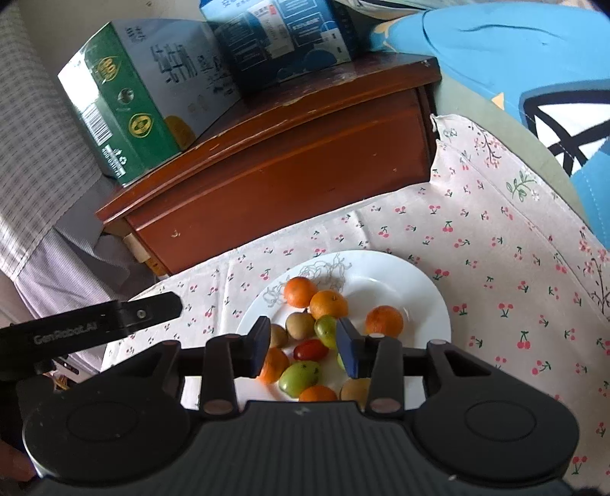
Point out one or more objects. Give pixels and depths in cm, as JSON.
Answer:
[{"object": "round white china plate", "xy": [427, 301], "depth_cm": 22.6}]

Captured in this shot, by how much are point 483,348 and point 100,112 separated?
0.47m

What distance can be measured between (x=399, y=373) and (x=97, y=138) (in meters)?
0.39

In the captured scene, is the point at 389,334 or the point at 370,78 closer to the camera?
the point at 389,334

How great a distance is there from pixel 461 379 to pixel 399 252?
9.59 inches

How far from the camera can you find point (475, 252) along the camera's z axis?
0.823 ft

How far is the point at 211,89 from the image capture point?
39.0cm

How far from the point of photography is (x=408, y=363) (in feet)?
0.28

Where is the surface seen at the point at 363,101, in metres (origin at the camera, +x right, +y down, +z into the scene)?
(0.067, -0.169, 0.270)

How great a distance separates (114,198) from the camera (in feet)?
1.05

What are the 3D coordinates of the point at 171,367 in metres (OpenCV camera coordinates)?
(-0.037, 0.032, 0.071)

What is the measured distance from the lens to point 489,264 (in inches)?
9.19

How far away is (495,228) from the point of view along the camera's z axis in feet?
0.80

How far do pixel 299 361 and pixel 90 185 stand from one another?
0.64 m

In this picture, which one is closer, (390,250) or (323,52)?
(390,250)

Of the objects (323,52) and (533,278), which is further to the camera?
(323,52)

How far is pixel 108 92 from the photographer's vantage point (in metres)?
0.23

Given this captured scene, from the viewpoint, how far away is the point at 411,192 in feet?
1.10
